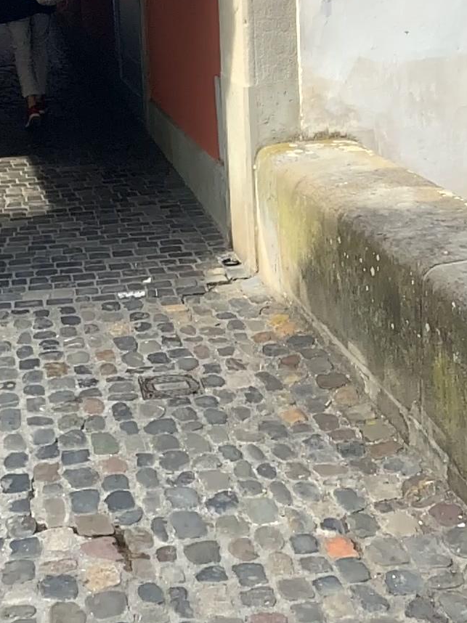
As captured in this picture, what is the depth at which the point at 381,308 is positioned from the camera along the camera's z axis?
11.3 ft

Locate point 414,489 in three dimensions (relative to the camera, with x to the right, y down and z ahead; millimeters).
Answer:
(485, 475, 3158)

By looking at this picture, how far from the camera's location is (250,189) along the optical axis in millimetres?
4639

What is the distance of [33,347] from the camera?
4130 millimetres

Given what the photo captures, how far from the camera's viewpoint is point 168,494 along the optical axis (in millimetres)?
3156

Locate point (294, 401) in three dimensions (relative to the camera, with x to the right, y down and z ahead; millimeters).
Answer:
(192, 284, 3685)

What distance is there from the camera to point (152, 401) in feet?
12.2

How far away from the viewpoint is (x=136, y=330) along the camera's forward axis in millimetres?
4265

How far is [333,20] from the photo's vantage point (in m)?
4.55

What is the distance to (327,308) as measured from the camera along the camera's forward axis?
3.93 meters

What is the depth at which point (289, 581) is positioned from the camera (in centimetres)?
276
